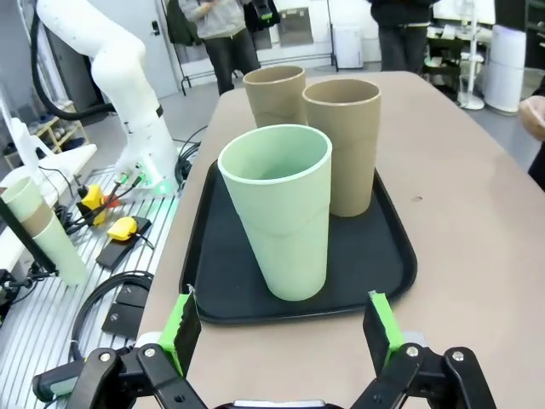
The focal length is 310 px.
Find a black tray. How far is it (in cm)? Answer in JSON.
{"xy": [371, 256], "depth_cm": 33.9}
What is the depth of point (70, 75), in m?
3.958
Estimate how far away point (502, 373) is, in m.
0.203
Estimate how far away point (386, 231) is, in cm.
36.2
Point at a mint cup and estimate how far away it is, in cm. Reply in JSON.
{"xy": [275, 168], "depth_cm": 28.2}
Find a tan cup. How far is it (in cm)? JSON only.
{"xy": [343, 106], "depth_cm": 28.0}
